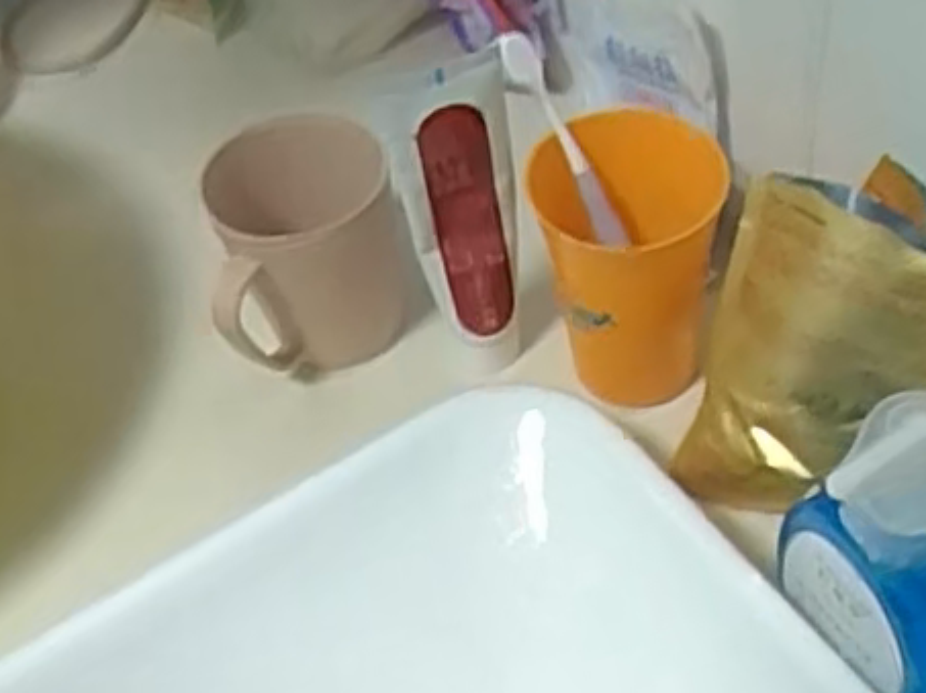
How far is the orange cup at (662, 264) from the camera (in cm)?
59.0
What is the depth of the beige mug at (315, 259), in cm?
60.7
